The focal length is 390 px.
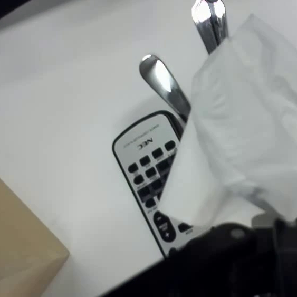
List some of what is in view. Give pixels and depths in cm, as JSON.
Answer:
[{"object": "remote control", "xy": [149, 168], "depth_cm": 25.5}, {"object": "white napkin", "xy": [280, 119], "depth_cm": 13.5}]

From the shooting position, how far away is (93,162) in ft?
0.996

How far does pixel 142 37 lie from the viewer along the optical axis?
11.24 inches

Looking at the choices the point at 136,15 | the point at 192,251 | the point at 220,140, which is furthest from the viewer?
the point at 136,15

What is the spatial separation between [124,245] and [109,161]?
63mm

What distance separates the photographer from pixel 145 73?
28.4 centimetres

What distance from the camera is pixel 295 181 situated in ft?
0.430

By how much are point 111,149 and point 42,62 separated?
9.3 cm

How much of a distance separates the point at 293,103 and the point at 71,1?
0.758 feet

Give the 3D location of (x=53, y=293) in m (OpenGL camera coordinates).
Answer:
(-0.072, -0.114, -0.318)

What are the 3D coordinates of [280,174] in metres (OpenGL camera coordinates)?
(0.047, -0.009, -0.133)

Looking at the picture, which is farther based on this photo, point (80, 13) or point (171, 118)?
point (80, 13)

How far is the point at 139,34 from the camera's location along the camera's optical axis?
287mm

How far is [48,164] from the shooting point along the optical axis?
0.323 metres

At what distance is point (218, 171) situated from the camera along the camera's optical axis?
0.465 ft

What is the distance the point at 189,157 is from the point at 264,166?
32 millimetres

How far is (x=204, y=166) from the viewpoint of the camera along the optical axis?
0.492 ft

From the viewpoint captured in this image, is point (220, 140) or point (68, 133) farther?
point (68, 133)
